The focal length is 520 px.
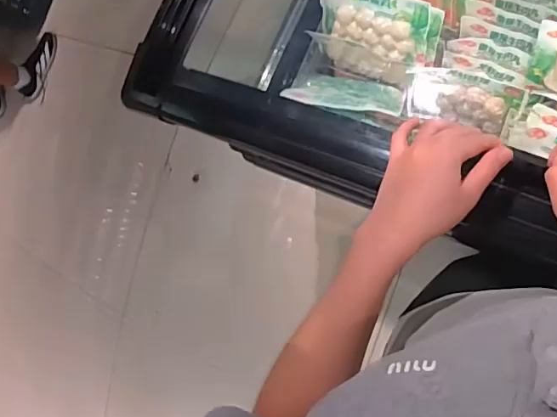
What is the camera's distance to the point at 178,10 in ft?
2.099

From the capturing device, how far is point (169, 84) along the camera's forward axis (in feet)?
2.142

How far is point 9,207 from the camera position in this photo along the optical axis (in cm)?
172.8

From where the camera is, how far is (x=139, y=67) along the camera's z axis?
2.100 ft

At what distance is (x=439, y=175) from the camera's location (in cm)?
39.1
